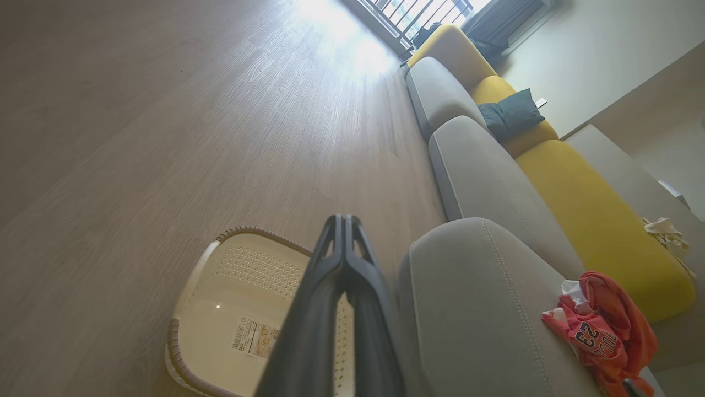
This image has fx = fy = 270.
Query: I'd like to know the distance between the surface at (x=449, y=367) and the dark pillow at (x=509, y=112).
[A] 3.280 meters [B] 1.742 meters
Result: B
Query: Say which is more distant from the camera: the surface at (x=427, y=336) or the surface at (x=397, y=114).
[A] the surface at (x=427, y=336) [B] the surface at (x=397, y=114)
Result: B
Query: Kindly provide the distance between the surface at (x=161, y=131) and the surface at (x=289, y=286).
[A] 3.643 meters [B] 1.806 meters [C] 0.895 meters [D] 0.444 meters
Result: D
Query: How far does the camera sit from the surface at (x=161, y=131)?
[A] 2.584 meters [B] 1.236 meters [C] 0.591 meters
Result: C
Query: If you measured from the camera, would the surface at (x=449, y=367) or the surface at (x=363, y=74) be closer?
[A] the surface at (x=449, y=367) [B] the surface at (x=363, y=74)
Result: A
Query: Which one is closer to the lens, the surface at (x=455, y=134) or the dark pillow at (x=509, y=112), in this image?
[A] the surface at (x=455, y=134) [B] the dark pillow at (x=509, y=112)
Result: A
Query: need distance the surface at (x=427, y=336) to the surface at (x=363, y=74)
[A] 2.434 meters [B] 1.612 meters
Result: B
